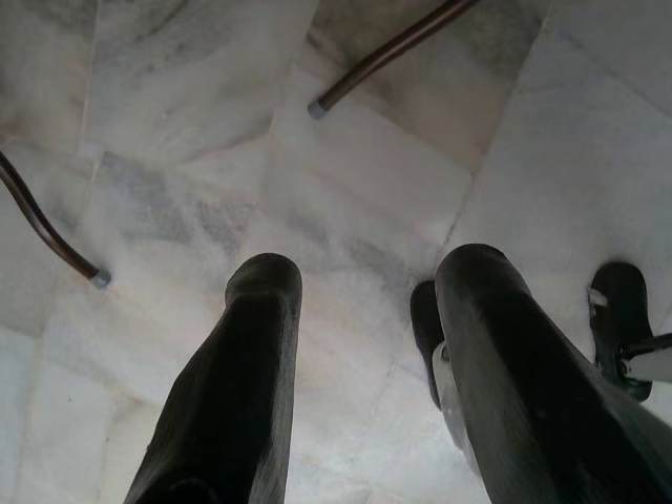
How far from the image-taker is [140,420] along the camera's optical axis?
24.73 inches

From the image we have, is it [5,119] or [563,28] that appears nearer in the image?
[563,28]

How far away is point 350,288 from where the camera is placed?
591 mm

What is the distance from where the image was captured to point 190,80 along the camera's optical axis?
593 mm

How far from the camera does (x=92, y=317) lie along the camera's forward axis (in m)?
0.63

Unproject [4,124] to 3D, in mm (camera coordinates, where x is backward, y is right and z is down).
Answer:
(-623, -496, -186)

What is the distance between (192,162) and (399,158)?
0.955ft

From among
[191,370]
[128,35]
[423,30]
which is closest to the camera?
[191,370]

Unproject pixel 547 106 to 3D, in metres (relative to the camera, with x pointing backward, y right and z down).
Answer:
(-0.550, 0.272, -0.187)

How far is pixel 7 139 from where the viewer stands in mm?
624

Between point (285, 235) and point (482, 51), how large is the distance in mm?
359

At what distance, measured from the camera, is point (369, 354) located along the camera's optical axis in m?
0.59

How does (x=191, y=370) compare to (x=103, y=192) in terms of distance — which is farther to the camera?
(x=103, y=192)

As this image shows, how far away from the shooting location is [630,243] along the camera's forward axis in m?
0.55

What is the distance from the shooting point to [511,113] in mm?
554

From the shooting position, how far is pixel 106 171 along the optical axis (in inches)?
24.13

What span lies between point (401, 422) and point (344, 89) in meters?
0.46

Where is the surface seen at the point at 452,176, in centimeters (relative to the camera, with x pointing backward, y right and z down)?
(-56.7, 15.1, -9.8)

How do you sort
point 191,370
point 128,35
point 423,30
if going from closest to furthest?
point 191,370 < point 423,30 < point 128,35

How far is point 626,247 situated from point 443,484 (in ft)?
1.33

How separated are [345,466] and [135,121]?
579 millimetres

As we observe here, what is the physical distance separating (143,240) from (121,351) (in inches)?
6.64

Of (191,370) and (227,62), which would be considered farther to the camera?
(227,62)
